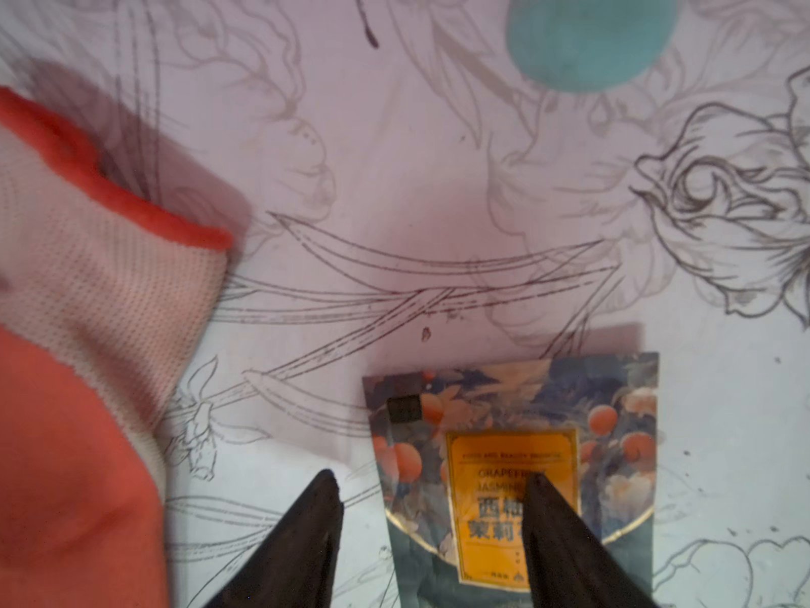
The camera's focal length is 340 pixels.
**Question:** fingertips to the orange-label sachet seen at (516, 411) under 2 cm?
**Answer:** no

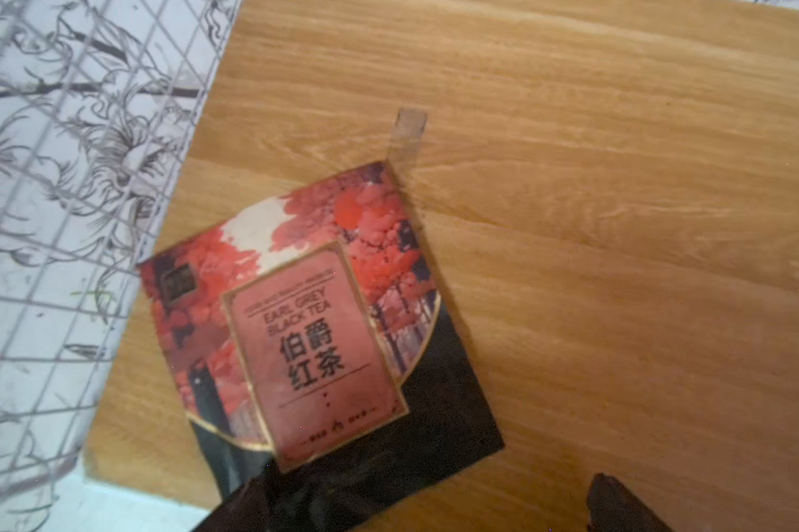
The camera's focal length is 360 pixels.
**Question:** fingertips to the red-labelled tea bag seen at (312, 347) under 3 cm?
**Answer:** no

